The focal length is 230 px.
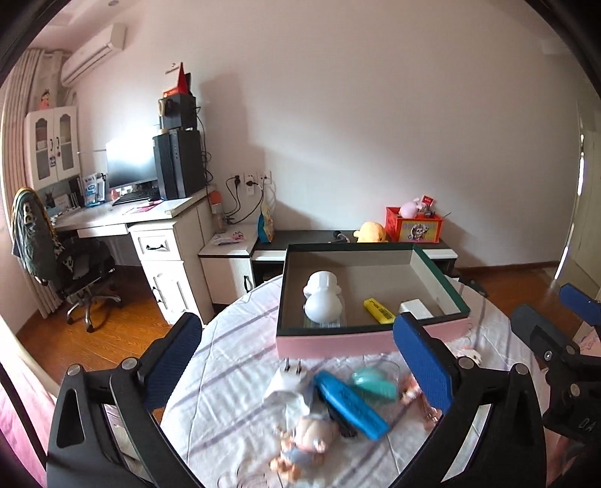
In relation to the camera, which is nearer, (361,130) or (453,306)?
(453,306)

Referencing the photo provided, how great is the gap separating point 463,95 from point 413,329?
5.784 ft

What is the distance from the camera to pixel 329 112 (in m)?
1.154

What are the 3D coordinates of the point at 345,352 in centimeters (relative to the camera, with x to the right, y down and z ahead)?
(6.4, 13.5, 27.2)

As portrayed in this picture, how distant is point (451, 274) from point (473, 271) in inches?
26.98

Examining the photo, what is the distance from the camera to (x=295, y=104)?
114.3 centimetres

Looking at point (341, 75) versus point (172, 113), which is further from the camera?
point (341, 75)

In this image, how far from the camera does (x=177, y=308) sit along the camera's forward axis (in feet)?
3.779

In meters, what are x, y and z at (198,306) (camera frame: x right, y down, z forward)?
(-0.526, 0.321, 1.156)

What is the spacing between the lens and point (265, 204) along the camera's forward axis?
135.1cm

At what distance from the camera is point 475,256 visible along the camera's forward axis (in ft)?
4.812

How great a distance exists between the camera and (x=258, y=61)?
102.8 centimetres

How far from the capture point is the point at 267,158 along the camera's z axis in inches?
50.72

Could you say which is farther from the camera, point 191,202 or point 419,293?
point 191,202

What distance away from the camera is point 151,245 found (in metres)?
0.969

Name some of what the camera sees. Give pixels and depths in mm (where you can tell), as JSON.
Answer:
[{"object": "small blurred doll", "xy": [304, 441], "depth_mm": 157}, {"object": "white plug adapter", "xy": [287, 381], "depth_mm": 206}, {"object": "teal oval case", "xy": [376, 383], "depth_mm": 197}, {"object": "clear flat case", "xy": [334, 322]}, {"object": "blue oblong case", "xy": [349, 404], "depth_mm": 183}, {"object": "striped white cloth", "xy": [233, 379], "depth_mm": 245}]

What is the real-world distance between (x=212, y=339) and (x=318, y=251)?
0.862 ft

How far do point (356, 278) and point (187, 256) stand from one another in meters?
0.896
